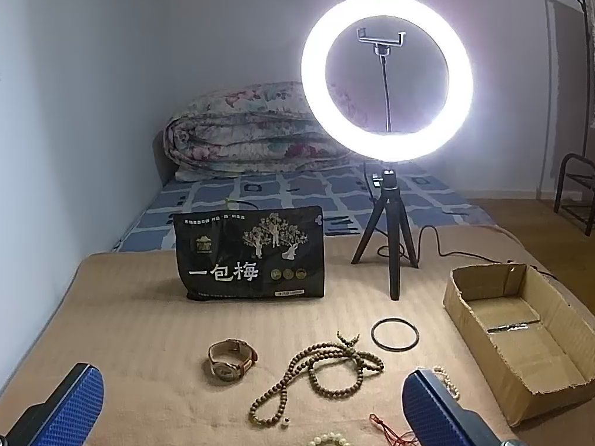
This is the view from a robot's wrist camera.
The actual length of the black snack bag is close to 23.3 cm.
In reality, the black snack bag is 14.1 cm wide.
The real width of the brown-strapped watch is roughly 6.2 cm.
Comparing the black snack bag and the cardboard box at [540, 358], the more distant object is the black snack bag.
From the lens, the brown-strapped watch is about 43.9 cm away.
